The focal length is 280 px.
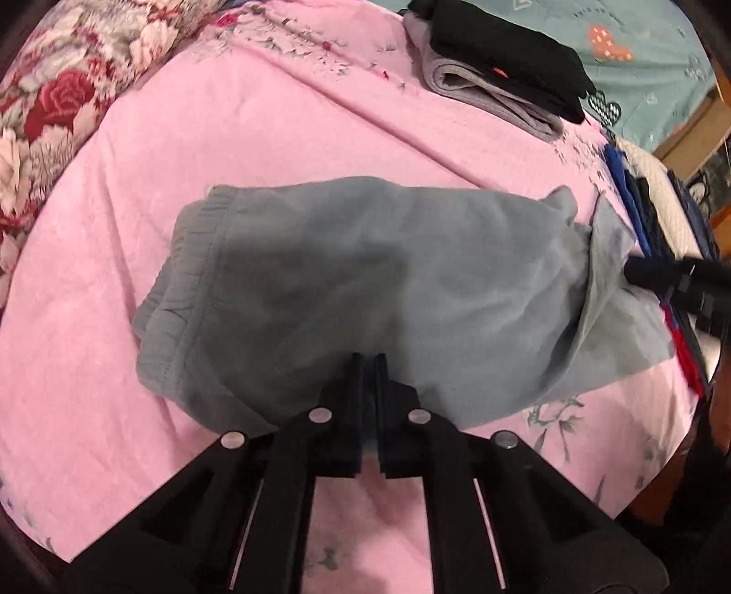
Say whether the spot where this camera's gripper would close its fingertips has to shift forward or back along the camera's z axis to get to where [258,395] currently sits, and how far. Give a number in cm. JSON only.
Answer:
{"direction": "back", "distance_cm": 2.3}

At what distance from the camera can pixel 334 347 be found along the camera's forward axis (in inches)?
4.75

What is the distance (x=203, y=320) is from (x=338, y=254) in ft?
0.23

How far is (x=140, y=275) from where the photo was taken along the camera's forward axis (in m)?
0.12

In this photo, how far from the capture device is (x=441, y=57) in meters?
0.22

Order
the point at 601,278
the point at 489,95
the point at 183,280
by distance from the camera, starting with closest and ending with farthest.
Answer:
the point at 183,280, the point at 601,278, the point at 489,95

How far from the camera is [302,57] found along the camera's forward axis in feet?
0.78

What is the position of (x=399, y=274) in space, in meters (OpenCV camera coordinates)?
(0.017, -0.008, 0.141)

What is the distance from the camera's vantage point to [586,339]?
17.6 centimetres

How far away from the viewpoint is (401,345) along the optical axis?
0.431 ft

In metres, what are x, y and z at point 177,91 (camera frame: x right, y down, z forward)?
(-0.188, -0.199, 0.178)

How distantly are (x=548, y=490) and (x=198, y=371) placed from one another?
0.415 feet

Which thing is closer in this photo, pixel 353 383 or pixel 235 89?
pixel 353 383

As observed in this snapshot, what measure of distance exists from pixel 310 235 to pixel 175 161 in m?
0.13

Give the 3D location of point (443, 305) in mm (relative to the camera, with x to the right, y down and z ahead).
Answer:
(41, 8, 144)

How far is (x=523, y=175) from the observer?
25.8 centimetres

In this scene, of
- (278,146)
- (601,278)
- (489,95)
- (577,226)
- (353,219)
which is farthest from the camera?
(489,95)

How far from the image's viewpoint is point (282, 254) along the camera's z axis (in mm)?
124

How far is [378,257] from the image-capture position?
0.14 meters

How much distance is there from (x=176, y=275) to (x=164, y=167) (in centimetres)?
11.3

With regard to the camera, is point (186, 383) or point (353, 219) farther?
point (353, 219)

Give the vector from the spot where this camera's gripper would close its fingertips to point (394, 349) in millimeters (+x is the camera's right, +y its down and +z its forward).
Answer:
(14, -7, -1)

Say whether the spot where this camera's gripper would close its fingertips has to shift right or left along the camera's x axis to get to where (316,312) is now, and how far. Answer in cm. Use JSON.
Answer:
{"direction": "left", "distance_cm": 2.2}

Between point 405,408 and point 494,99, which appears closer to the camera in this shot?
point 405,408

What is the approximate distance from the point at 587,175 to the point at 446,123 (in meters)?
0.32

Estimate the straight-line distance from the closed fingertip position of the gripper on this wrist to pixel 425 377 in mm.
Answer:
31

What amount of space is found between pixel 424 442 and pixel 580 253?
0.25 m
